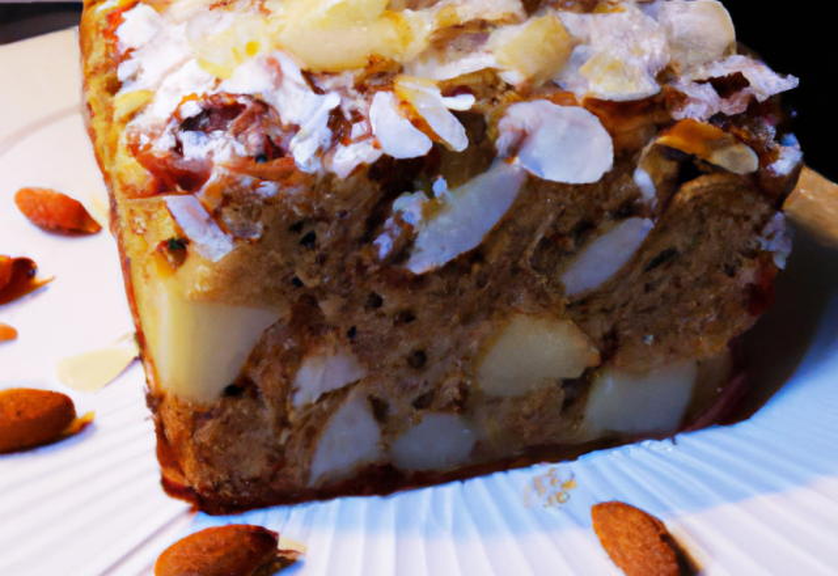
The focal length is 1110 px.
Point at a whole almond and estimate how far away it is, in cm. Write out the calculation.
Location: (55, 212)
Edge pixels: (15, 195), (100, 229)
Apparent size = √((100 − 15)² + (229 − 195)²) = 92 px
True size ≈ 2.2 cm
Distance from the camera = focal length × true size ÷ apparent size = 1110 × 2.2 ÷ 92 = 26.5 cm
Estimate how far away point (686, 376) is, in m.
0.212
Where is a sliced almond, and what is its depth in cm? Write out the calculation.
Location: (555, 142)
Edge pixels: (498, 123), (613, 160)
Apparent size = √((613 − 498)² + (160 − 123)²) = 121 px
True size ≈ 1.9 cm
Distance from the camera = focal length × true size ÷ apparent size = 1110 × 1.9 ÷ 121 = 17.4 cm
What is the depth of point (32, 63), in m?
0.321
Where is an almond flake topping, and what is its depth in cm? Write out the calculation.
Location: (465, 216)
Edge pixels: (409, 269), (519, 168)
Apparent size = √((519 − 409)² + (269 − 168)²) = 149 px
True size ≈ 2.4 cm
Distance from the camera = focal length × true size ÷ apparent size = 1110 × 2.4 ÷ 149 = 17.9 cm
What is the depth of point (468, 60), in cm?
17.8
